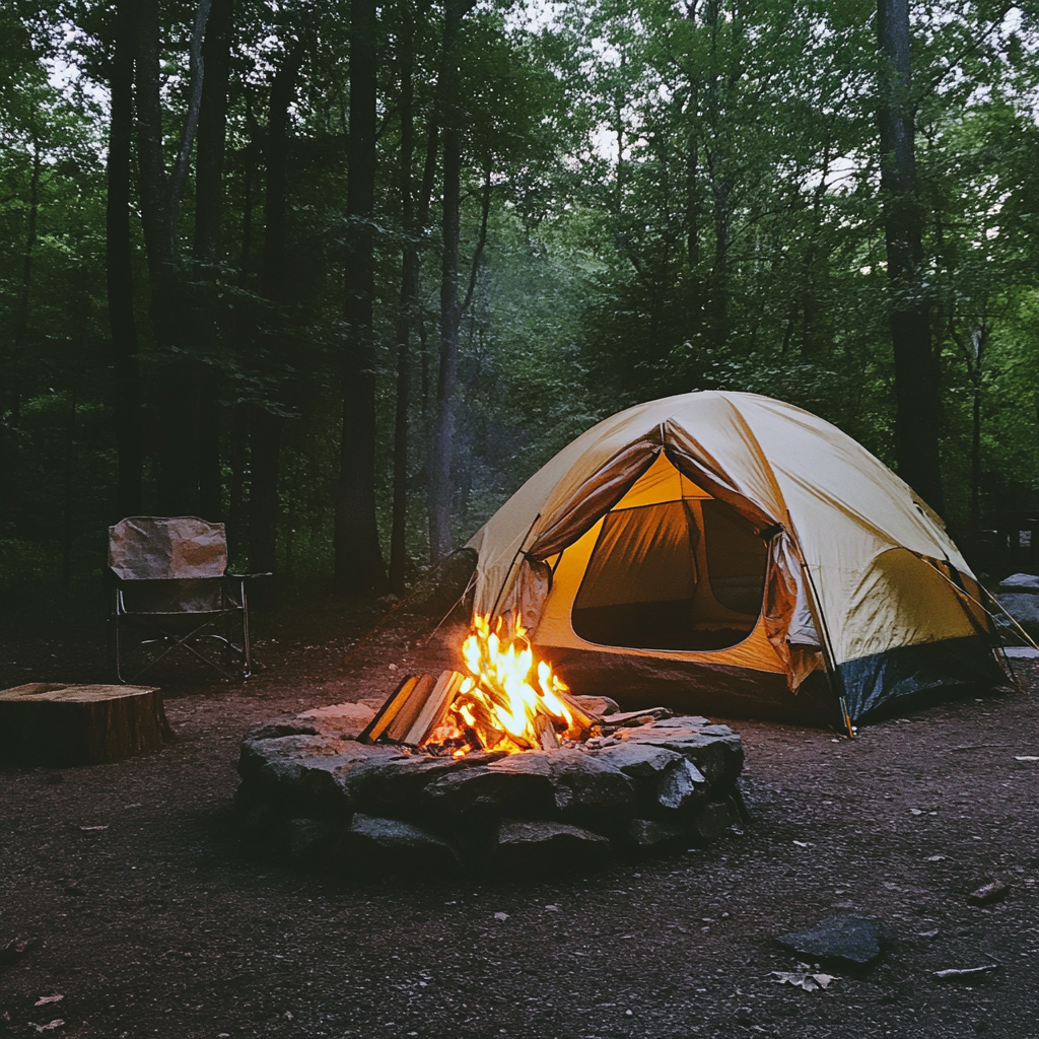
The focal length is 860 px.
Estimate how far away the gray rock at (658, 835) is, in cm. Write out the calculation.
Edges: (624, 836), (685, 841)
True span ~ 22.3 cm
Span in the image = sqrt((685 - 624)**2 + (841 - 836)**2) = 61 px
Depth = focal length * true span / span in the image = 860 * 22.3 / 61 = 314.4 cm
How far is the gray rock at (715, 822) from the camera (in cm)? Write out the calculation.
Edges: (691, 834), (736, 804)
True span ~ 20.7 cm
Span in the image = sqrt((736 - 691)**2 + (834 - 804)**2) = 54 px
Depth = focal length * true span / span in the image = 860 * 20.7 / 54 = 329.7 cm
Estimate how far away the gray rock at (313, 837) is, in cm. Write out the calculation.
Edges: (288, 837), (338, 837)
True span ~ 17.8 cm
Span in the image = 338 - 288 = 50 px
Depth = focal length * true span / span in the image = 860 * 17.8 / 50 = 306.2 cm
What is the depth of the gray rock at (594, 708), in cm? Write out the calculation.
Edges: (573, 702), (618, 704)
True span ~ 22.8 cm
Span in the image = sqrt((618 - 573)**2 + (704 - 702)**2) = 45 px
Depth = focal length * true span / span in the image = 860 * 22.8 / 45 = 435.7 cm
